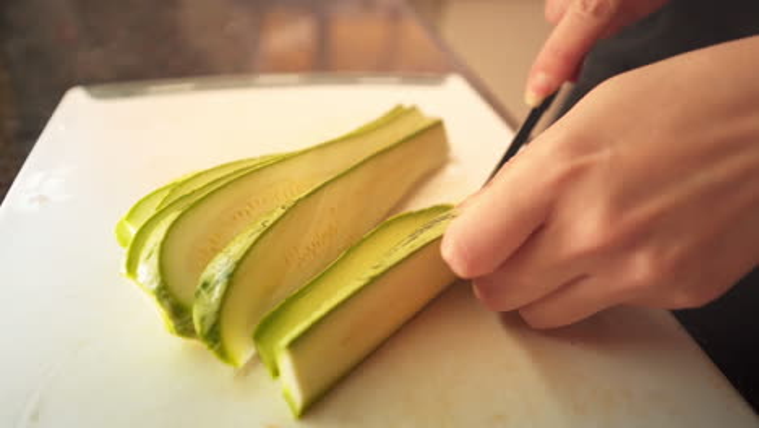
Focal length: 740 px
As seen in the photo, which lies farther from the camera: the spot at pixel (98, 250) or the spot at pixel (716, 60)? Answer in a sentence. That would be the spot at pixel (98, 250).
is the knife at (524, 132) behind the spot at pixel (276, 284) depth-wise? Yes.
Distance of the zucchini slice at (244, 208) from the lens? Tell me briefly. Looks like 12.7 in.
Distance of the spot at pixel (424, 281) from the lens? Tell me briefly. About 11.9 in from the camera.
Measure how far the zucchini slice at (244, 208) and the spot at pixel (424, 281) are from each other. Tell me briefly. ~3.3 in
